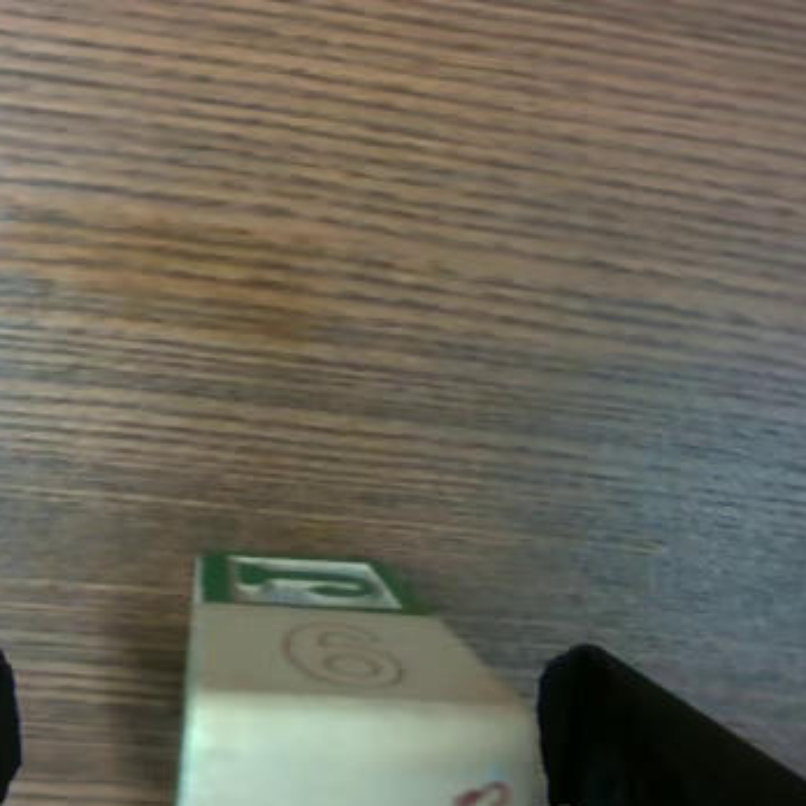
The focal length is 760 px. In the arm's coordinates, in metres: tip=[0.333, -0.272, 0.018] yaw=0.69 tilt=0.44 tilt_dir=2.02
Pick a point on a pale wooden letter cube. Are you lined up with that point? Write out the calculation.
Pale wooden letter cube: pixel (361, 735)
Going straight down, the gripper lands at: (284, 686)
Offset right in the picture ≈ 0.003 m
Offset up in the picture ≈ 0.008 m (measured parallel to the ground, though from here the point appears below the landing spot)
Picture right, in the arm's axes = (cos(yaw), sin(yaw)) = (cos(0.69), sin(0.69)) = (0.771, 0.637)
Picture up, in the arm's axes = (-sin(yaw), cos(yaw)) = (-0.637, 0.771)
Move = offset right × picture right + offset up × picture up = 0.003 × (0.771, 0.637) + 0.008 × (-0.637, 0.771) = (-0.003, 0.008) m
Target = tip + move = (0.333, -0.272) + (-0.003, 0.008) = (0.330, -0.264) m
Distance to move = √((-0.003)² + 0.008²) = 0.009 m
Lined up (within 0.02 m)? 0.009 < 0.02, so yes
